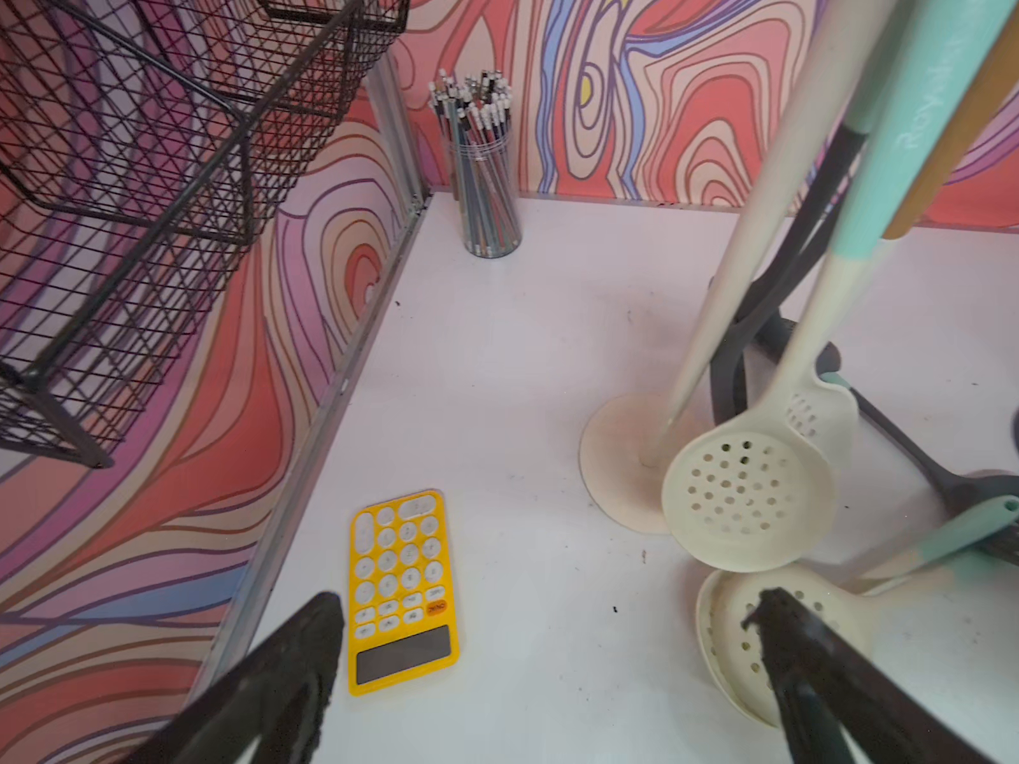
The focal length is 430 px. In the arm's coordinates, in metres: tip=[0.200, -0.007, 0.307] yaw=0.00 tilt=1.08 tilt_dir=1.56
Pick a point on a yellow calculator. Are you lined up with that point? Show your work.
Yellow calculator: at (402, 589)
Spot straight below the gripper: (543, 672)
Error right in the picture ≈ -0.120 m
Error up in the picture ≈ 0.055 m
Picture right, in the arm's axes = (cos(yaw), sin(yaw)) = (cos(0.00), sin(0.00)) = (1.000, 0.000)
Picture up, in the arm's axes = (-sin(yaw), cos(yaw)) = (0.000, 1.000)
Move = error right · picture right + error up · picture up = -0.120 · (1.000, 0.000) + 0.055 · (0.000, 1.000) = (-0.120, 0.055) m
Target = tip + move = (0.200, -0.007) + (-0.120, 0.055) = (0.080, 0.048) m
Distance to move = √((-0.120)² + 0.055²) = 0.132 m
Lined up (within 0.02 m)? 0.132 ≥ 0.02, so no
